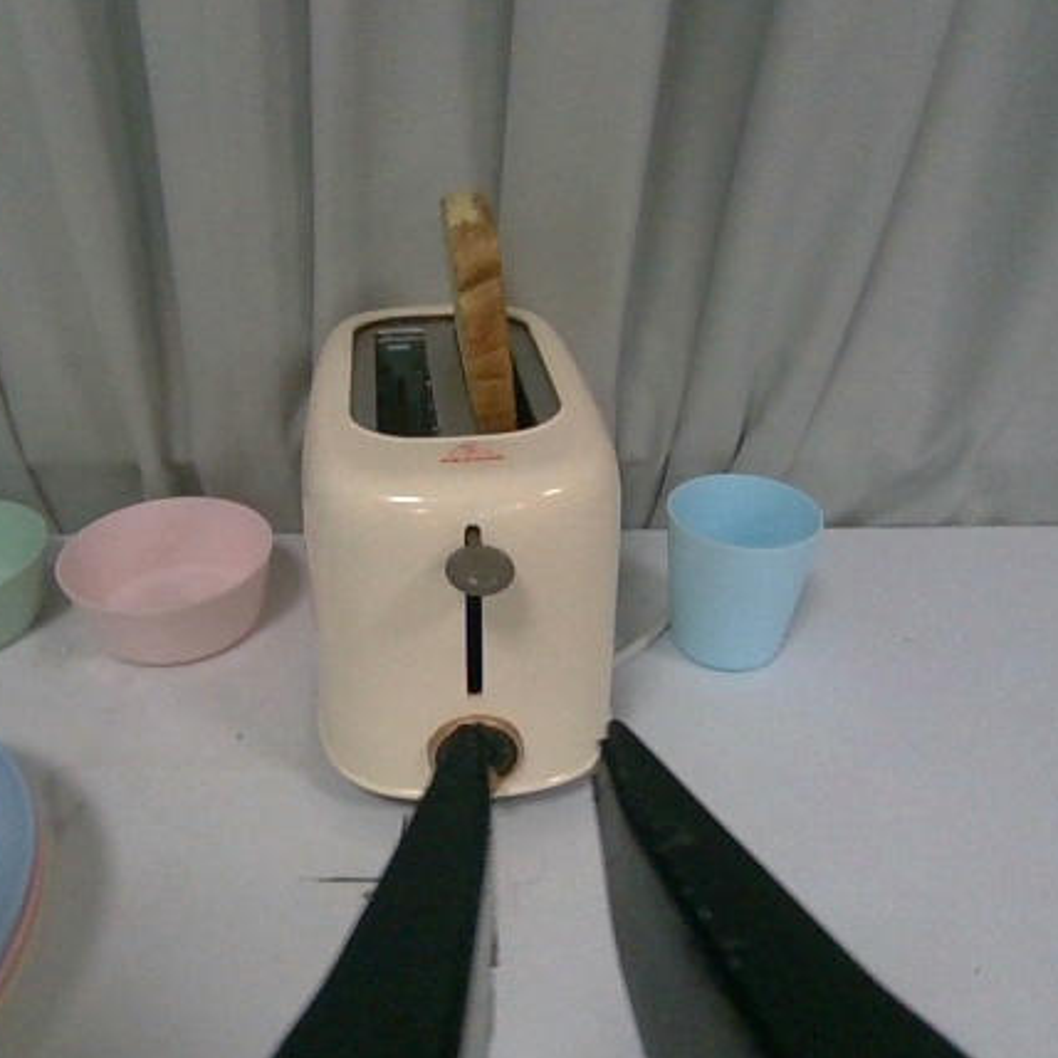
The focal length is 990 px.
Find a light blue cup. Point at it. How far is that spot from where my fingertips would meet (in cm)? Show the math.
Where the fingertips would meet: at (496, 742), depth ≈ 10.0 cm
Light blue cup: at (732, 614), depth ≈ 48.6 cm
Forward = object depth - fingertip depth = 48.6 - 10.0 = 38.6 cm
Right of the fingertips ≈ 14.7 cm
Down from the fingertips ≈ 2.4 cm
Distance = √(forward² + right² + down²) = √(38.6² + 14.7² + 2.4²) = 41.4 cm
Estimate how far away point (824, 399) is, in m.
0.561
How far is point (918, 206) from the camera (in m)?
0.495
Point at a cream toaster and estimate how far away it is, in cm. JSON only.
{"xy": [463, 547], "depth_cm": 35.0}
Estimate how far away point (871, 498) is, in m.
0.607
